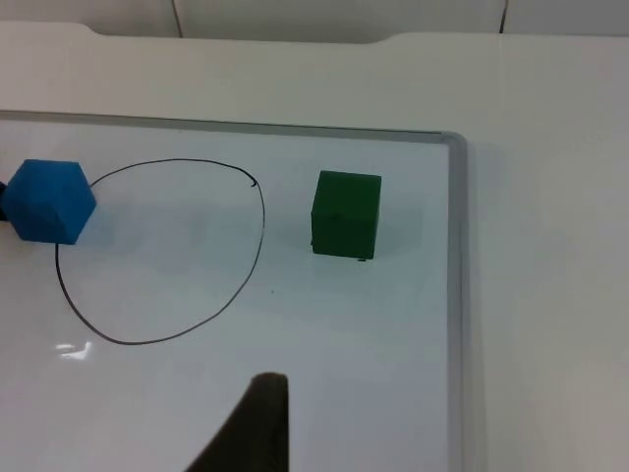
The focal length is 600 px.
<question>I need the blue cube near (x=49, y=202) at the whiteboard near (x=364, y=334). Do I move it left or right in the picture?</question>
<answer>right</answer>
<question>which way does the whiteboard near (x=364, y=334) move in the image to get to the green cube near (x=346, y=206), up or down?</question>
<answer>up</answer>
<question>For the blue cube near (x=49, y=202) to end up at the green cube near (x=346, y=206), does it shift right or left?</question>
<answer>right</answer>
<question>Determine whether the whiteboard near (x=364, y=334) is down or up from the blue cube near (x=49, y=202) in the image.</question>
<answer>down</answer>
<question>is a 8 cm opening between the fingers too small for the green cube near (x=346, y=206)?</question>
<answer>no</answer>
